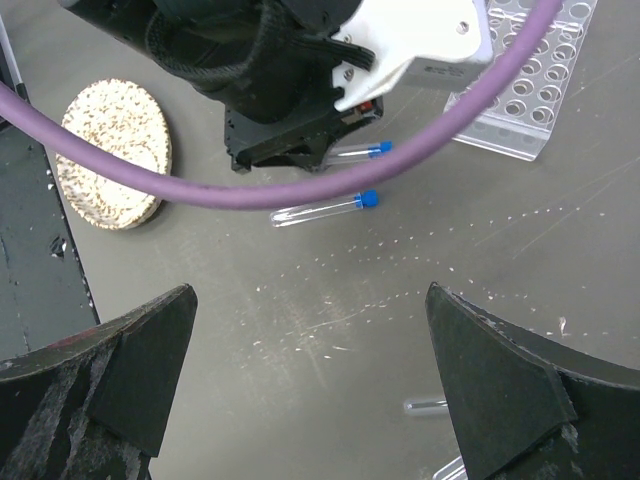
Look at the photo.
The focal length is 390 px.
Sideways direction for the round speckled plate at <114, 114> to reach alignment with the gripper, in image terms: right.
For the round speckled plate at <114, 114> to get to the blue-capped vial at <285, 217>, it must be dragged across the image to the right.
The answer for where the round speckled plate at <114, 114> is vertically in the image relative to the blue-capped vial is up.
